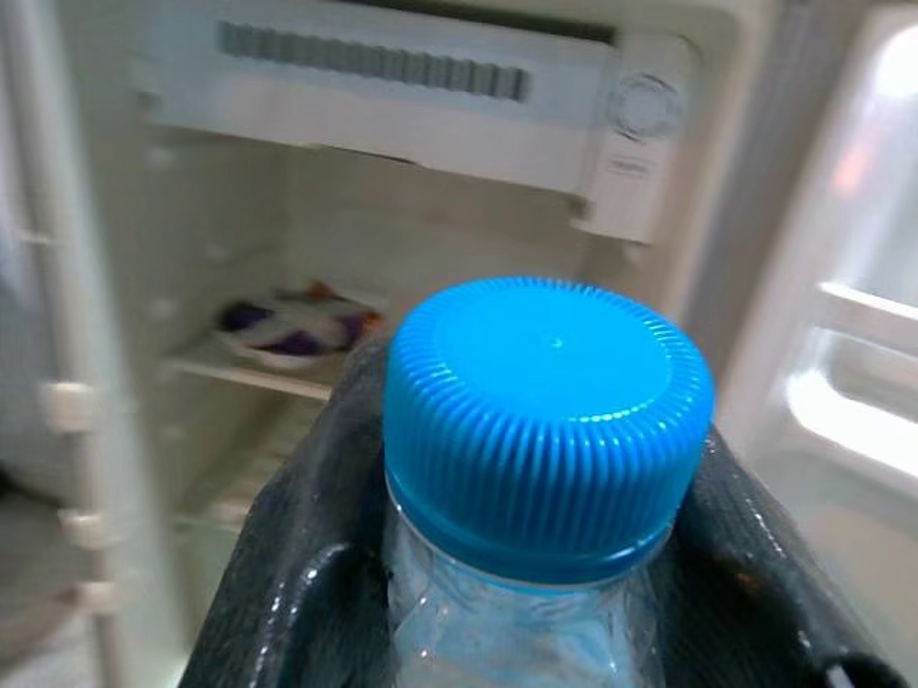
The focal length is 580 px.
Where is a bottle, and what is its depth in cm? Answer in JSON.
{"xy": [547, 412], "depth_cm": 5.6}
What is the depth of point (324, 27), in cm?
39.6
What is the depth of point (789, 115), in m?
0.262
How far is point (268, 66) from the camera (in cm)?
41.0
